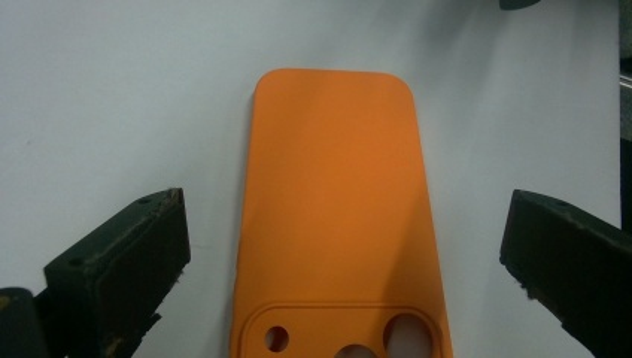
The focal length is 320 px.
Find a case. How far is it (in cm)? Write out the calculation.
Location: (339, 208)
Edges: (243, 213), (430, 213)
Size in pixels = 430 - 243 = 187 px
Physical size ≈ 7.3 cm
Distance from the camera = focal length · physical size / size in pixels = 320 · 7.3 / 187 = 12.5 cm
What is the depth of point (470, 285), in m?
0.129
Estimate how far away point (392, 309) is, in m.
0.110
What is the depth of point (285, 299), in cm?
11.0
